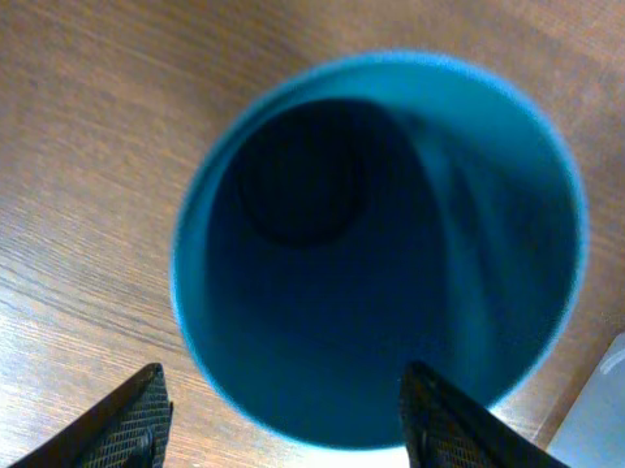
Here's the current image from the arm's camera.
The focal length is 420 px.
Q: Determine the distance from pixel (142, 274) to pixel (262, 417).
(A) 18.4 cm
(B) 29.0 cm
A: A
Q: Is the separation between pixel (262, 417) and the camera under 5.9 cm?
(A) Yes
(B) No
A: B
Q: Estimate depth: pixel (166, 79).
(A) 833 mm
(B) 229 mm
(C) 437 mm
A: B
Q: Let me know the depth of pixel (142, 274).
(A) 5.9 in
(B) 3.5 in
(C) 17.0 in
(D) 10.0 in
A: D
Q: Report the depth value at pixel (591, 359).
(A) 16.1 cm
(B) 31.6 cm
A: B
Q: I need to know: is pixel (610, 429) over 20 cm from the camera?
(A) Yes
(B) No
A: A
